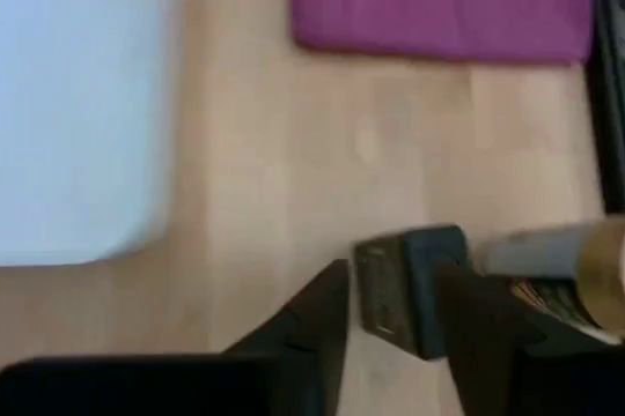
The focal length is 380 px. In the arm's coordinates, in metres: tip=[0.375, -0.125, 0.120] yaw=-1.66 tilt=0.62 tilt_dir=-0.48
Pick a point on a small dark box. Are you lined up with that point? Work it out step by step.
Small dark box: pixel (401, 290)
Spot straight below the gripper: (312, 282)
Error right in the picture ≈ 0.028 m
Error up in the picture ≈ -0.005 m
Picture right, in the arm's axes = (cos(yaw), sin(yaw)) = (cos(-1.66), sin(-1.66)) = (-0.089, -0.996)
Picture up, in the arm's axes = (-sin(yaw), cos(yaw)) = (0.996, -0.089)
Move = error right × picture right + error up × picture up = 0.028 × (-0.089, -0.996) + (-0.005) × (0.996, -0.089) = (-0.007, -0.027) m
Target = tip + move = (0.375, -0.125) + (-0.007, -0.027) = (0.368, -0.152) m
Length of the move = √((-0.007)² + (-0.027)²) = 0.028 m
Lined up (within 0.02 m)? 0.028 ≥ 0.02, so no
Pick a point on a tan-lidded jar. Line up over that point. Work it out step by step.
Tan-lidded jar: pixel (603, 277)
Spot straight below the gripper: (312, 282)
Error right in the picture ≈ 0.109 m
Error up in the picture ≈ 0.001 m
Picture right, in the arm's axes = (cos(yaw), sin(yaw)) = (cos(-1.66), sin(-1.66)) = (-0.089, -0.996)
Picture up, in the arm's axes = (-sin(yaw), cos(yaw)) = (0.996, -0.089)
Move = error right × picture right + error up × picture up = 0.109 × (-0.089, -0.996) + 0.001 × (0.996, -0.089) = (-0.009, -0.109) m
Target = tip + move = (0.375, -0.125) + (-0.009, -0.109) = (0.366, -0.234) m
Length of the move = √((-0.009)² + (-0.109)²) = 0.109 m
Already lined up (within 0.02 m)? 0.109 ≥ 0.02, so no
